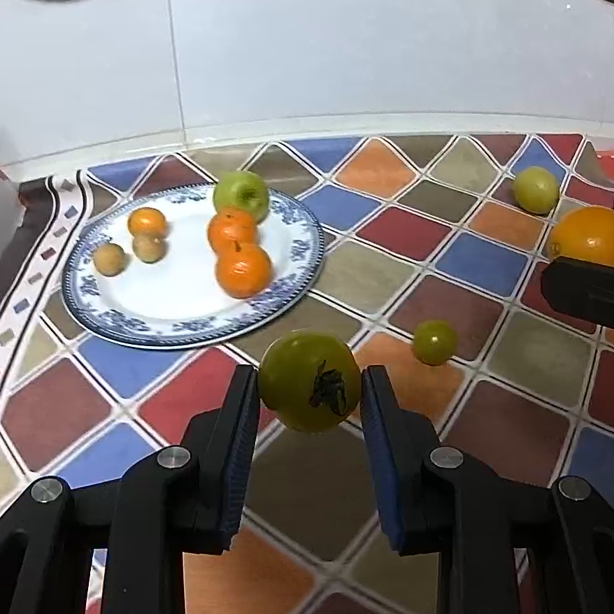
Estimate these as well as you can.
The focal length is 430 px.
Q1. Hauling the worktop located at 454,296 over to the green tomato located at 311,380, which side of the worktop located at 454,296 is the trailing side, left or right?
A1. right

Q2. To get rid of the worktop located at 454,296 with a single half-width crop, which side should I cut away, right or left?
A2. right

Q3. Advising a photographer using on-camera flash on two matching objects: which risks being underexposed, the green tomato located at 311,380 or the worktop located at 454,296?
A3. the worktop

